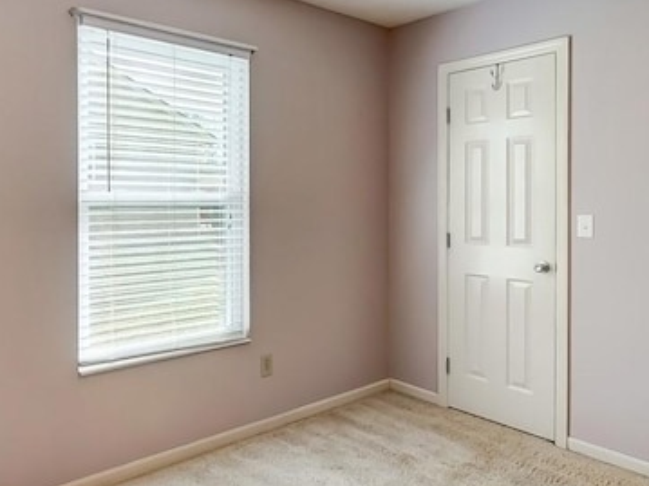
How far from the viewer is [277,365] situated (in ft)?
10.9

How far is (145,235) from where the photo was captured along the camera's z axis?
2626 millimetres

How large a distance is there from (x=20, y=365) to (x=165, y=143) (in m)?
1.16

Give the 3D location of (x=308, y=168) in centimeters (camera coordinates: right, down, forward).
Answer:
(-11, -44, 341)

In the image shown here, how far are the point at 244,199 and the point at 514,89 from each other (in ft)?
5.31

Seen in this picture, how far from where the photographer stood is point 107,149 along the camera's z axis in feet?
8.00

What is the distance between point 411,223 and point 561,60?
130 centimetres

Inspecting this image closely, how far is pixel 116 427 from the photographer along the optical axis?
259 centimetres

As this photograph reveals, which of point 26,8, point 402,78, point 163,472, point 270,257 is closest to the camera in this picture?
point 26,8

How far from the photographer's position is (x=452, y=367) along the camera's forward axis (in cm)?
374

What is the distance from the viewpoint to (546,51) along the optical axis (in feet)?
10.4

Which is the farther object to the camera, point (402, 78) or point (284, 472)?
point (402, 78)

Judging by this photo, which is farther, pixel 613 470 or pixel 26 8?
pixel 613 470

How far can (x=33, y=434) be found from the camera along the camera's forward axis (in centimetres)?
231

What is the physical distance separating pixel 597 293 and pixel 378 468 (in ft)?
4.54

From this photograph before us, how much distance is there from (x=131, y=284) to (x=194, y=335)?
18.6 inches

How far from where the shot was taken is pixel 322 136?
3484 millimetres

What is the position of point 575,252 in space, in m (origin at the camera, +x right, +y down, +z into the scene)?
(1.26, 0.03, 3.17)

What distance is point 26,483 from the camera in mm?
2298

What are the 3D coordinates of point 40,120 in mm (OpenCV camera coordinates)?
(-1178, -508, 2225)

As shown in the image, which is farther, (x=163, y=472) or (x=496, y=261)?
(x=496, y=261)

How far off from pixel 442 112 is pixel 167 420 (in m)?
2.39

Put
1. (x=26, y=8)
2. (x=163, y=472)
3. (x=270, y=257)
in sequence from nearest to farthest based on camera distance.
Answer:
(x=26, y=8) → (x=163, y=472) → (x=270, y=257)
